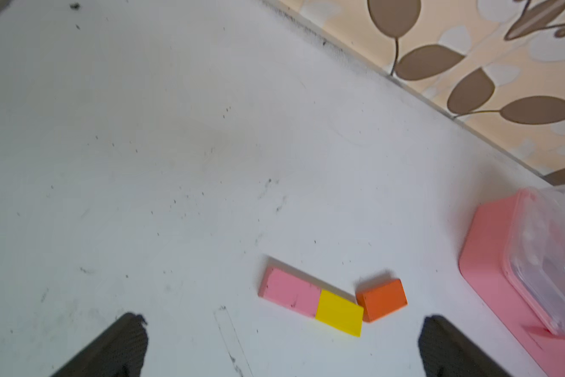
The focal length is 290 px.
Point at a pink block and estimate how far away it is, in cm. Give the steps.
Pixel: (284, 289)
Opposite edges: (262, 280), (318, 303)
Apparent size = √((318 - 262)² + (303 - 280)²) = 61 px
Physical size ≈ 6.3 cm
Distance = focal length × physical size / apparent size = 290 × 6.3 / 61 = 30.0 cm
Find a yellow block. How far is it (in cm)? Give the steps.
Pixel: (338, 312)
Opposite edges: (318, 303), (362, 323)
Apparent size = √((362 - 318)² + (323 - 303)²) = 48 px
Physical size ≈ 5.4 cm
Distance = focal length × physical size / apparent size = 290 × 5.4 / 48 = 32.6 cm
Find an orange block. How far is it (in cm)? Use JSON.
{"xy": [381, 300], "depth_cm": 32.5}
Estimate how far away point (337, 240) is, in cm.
34.2
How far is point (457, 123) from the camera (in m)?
0.56
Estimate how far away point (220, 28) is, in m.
0.37
